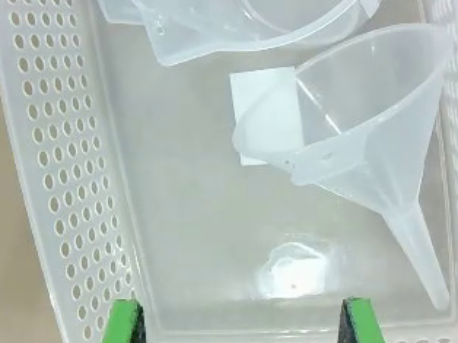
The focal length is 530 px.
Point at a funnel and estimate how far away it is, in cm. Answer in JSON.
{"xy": [372, 140], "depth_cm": 27.2}
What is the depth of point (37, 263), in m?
0.360
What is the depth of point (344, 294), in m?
0.297
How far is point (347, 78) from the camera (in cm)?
27.0
